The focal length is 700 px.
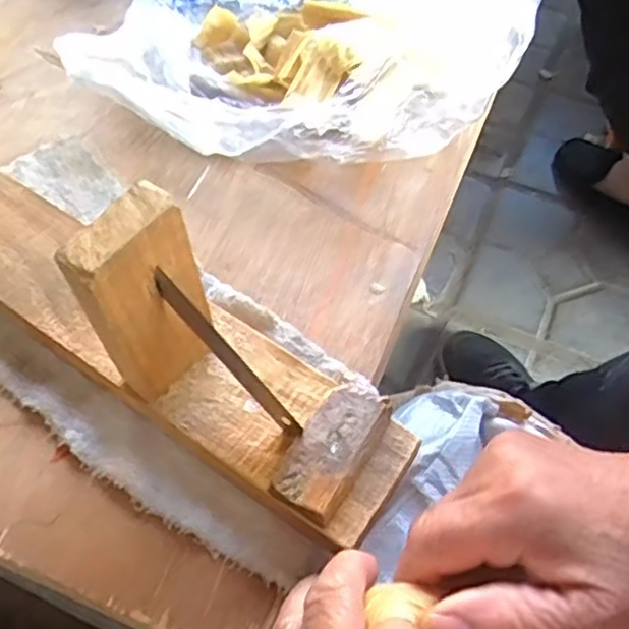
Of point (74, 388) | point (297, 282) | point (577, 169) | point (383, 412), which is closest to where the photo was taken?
point (383, 412)

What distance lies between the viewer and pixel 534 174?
3.423 ft

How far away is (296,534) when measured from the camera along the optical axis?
310mm

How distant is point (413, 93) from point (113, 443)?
9.66 inches

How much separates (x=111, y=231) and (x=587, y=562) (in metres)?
0.199

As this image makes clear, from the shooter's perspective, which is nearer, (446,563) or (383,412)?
(446,563)

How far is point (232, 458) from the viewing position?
310 mm

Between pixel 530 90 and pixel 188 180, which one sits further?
pixel 530 90

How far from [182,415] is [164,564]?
0.060m

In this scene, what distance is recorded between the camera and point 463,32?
465 mm

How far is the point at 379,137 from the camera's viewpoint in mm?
392

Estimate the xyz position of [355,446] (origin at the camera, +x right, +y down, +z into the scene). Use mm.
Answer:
(18, 54, 300)

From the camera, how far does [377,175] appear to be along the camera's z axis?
0.429 m

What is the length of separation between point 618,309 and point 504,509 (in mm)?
743

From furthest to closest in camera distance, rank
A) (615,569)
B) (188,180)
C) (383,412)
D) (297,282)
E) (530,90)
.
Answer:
(530,90) → (188,180) → (297,282) → (383,412) → (615,569)

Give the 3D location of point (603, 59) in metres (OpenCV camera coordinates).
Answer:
(0.313, -0.276, 0.723)

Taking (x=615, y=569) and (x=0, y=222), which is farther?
(x=0, y=222)

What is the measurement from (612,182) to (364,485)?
2.548 feet

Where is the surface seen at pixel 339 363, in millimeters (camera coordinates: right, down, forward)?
(13, 24, 352)

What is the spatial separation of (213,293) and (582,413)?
322 mm

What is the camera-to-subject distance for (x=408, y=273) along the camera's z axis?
39.1 cm

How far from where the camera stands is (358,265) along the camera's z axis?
39.3cm

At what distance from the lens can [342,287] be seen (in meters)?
0.385
